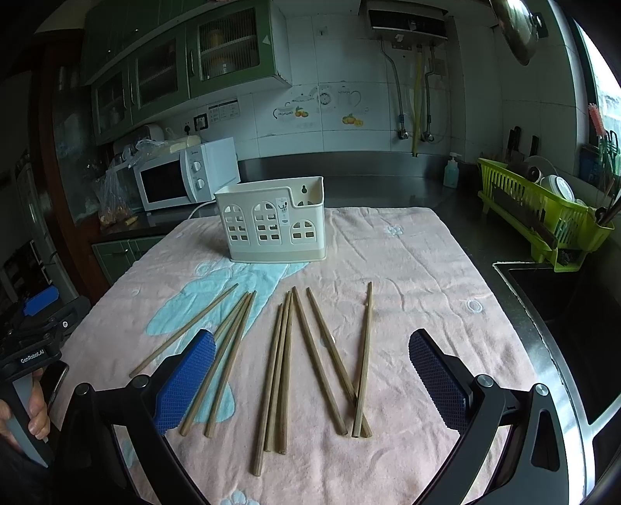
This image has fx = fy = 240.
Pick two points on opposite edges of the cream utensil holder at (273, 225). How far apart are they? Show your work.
Physical size ~ 15.6 cm
Opposite edges: (269, 181), (273, 262)
Size in pixels = sqrt((273 - 269)**2 + (262 - 181)**2) = 81 px
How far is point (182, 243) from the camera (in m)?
0.576
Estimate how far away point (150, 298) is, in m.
0.384
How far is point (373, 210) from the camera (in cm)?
63.8
